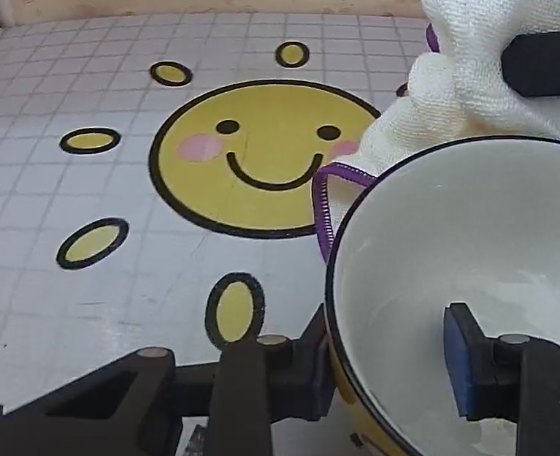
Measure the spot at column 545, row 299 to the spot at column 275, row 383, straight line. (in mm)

99

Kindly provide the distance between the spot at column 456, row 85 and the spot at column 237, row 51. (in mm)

200

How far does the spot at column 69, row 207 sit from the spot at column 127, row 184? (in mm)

29

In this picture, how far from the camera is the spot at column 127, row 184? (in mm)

241

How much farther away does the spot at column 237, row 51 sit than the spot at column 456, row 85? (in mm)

170

